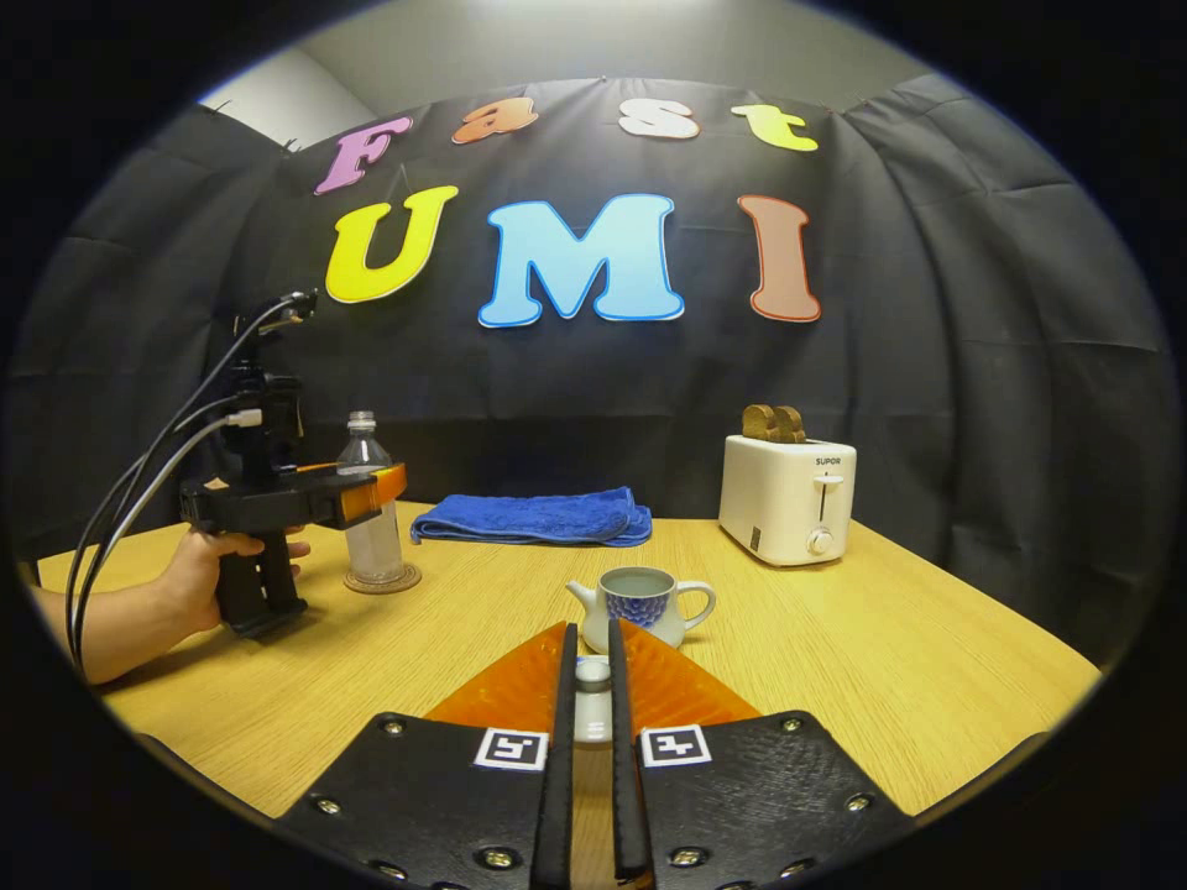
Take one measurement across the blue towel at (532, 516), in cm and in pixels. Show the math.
Real span ≈ 35.6 cm
Edges: (418, 516), (650, 516)
Span in pixels = 650 − 418 = 232 px
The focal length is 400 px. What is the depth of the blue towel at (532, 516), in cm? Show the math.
Depth = focal length × real span / span in pixels = 400 × 35.6 / 232 = 61.4 cm
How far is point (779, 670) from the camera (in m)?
0.23
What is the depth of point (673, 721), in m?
0.07
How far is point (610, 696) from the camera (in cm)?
9.7
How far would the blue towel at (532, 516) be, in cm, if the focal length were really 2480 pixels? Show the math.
Depth = focal length × real span / span in pixels = 2480 × 35.6 / 232 = 380.6 cm
